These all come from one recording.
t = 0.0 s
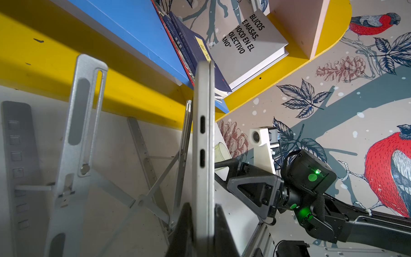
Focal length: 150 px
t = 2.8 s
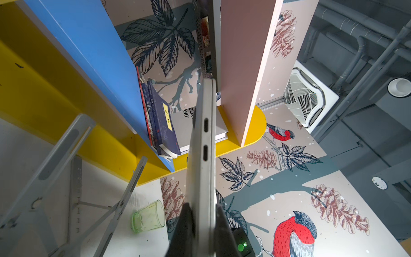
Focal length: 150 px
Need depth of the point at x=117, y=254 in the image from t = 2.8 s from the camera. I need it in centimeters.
about 35.2cm
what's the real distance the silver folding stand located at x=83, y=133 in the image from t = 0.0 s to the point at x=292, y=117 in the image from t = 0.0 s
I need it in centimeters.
about 80.6cm
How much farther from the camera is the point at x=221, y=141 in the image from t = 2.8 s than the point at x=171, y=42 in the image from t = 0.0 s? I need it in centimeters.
27.9cm
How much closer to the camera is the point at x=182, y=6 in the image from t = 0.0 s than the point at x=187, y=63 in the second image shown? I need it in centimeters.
13.8cm
